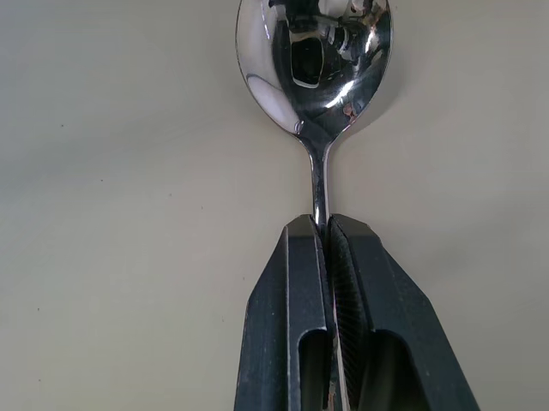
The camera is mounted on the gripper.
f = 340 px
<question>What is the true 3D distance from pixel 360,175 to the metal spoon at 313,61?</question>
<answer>Approximately 1.4 inches.</answer>
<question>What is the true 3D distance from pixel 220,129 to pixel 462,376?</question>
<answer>Approximately 3.4 inches.</answer>
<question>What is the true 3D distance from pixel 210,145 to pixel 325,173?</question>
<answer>Approximately 1.4 inches.</answer>
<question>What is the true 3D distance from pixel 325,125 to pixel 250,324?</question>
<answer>Approximately 2.4 inches.</answer>
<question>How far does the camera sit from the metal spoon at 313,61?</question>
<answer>Approximately 3.8 inches.</answer>
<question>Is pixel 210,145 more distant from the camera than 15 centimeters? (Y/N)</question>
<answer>N.</answer>
